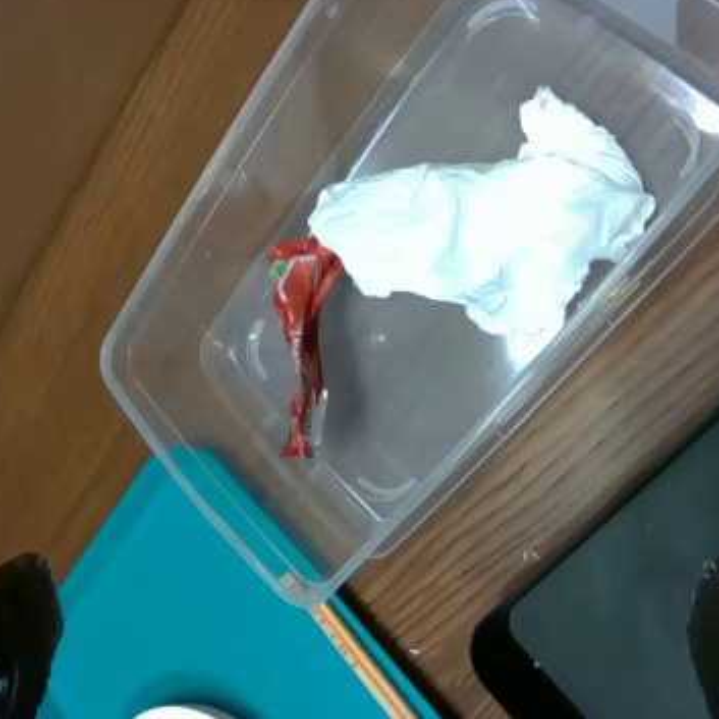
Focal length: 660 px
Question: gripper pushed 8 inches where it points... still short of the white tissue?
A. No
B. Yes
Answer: B. Yes

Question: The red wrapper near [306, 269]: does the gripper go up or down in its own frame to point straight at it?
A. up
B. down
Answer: B. down

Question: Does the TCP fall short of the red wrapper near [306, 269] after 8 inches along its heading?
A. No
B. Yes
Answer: B. Yes

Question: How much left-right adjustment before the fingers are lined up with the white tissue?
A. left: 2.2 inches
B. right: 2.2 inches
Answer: B. right: 2.2 inches

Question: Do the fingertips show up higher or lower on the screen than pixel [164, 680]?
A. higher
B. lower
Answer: A. higher

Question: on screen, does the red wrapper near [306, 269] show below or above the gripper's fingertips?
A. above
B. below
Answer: A. above

